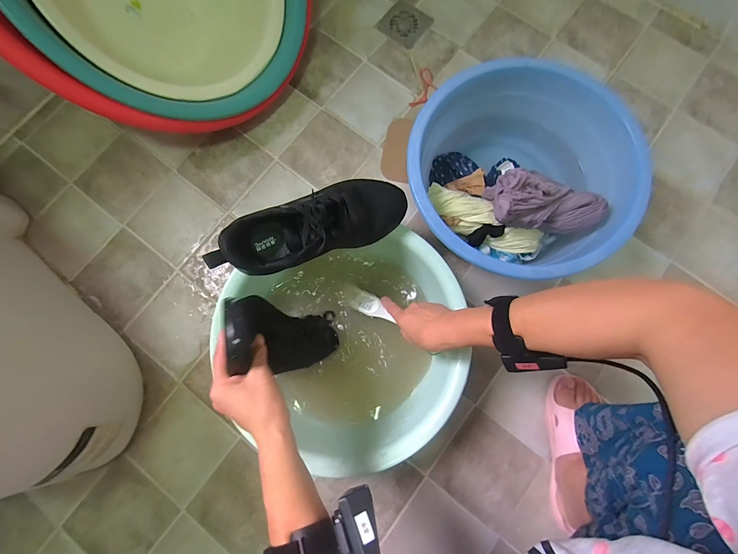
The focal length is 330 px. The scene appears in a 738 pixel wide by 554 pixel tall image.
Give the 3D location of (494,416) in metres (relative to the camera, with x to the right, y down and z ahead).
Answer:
(0.227, 0.253, 0.606)

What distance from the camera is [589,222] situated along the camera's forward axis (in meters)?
0.534

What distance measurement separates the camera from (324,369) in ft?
1.887

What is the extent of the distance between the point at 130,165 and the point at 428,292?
674 millimetres

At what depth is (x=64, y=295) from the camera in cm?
62.8

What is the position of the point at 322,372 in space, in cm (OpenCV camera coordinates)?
(-8.0, 16.4, 57.5)

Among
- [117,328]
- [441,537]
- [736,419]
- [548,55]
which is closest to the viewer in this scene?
[736,419]

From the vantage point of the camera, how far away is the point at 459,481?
1.924 ft

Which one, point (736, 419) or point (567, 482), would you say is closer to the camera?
point (736, 419)

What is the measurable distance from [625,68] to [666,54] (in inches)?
2.90

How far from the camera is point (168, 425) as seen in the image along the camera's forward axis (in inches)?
23.95

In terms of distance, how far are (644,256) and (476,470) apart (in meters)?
0.523

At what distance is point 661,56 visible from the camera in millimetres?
701

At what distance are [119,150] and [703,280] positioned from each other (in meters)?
1.216

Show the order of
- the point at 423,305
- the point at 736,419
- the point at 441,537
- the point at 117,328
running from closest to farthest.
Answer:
the point at 736,419 < the point at 423,305 < the point at 441,537 < the point at 117,328

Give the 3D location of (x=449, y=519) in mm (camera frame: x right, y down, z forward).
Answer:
(139, 420, 579)

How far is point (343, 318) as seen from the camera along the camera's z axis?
0.597m

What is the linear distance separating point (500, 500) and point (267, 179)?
2.440 ft

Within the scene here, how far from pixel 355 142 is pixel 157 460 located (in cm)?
71.7

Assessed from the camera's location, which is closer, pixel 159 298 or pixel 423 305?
pixel 423 305

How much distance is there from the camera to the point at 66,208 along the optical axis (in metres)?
0.690

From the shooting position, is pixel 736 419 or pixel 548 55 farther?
pixel 548 55

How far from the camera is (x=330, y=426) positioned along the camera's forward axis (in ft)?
1.803
